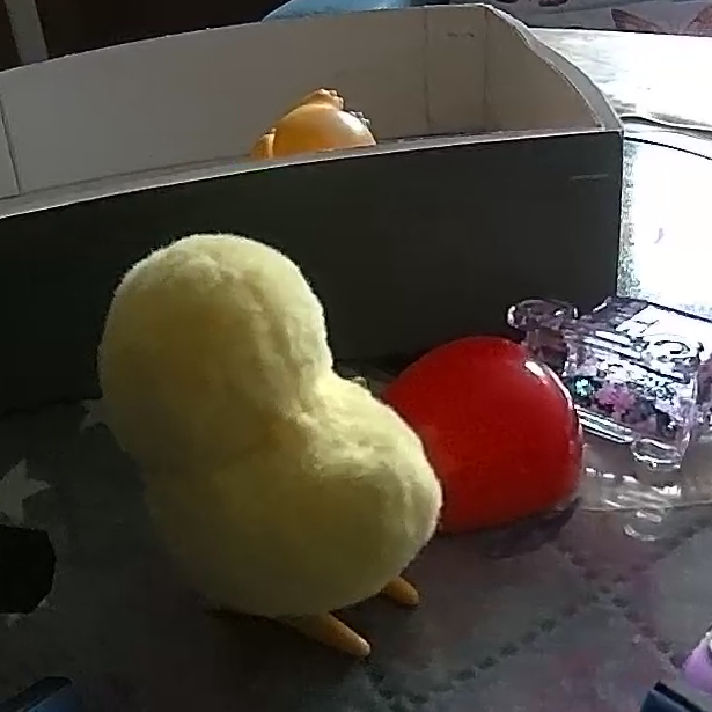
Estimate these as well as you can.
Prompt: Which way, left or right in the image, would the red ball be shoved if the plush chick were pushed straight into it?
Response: right

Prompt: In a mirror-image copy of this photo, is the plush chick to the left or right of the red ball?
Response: right

